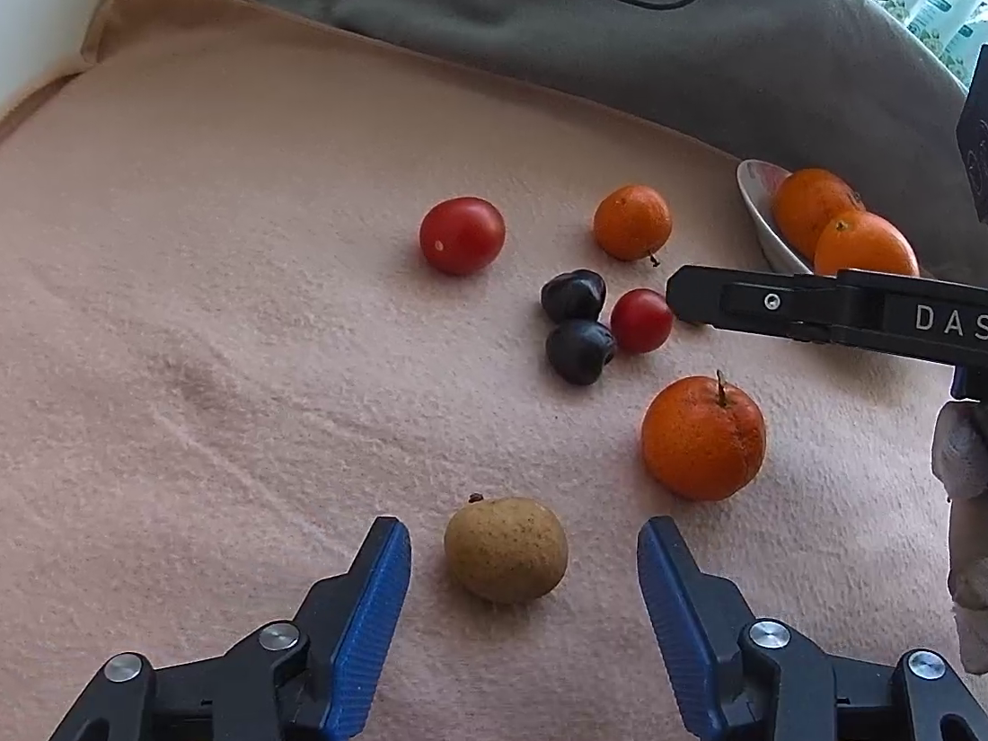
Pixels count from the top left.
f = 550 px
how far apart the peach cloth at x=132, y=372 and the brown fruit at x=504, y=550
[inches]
4.6
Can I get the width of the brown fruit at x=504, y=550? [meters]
0.030
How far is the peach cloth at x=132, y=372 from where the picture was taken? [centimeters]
13.0
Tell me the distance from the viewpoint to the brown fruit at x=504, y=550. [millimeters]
123
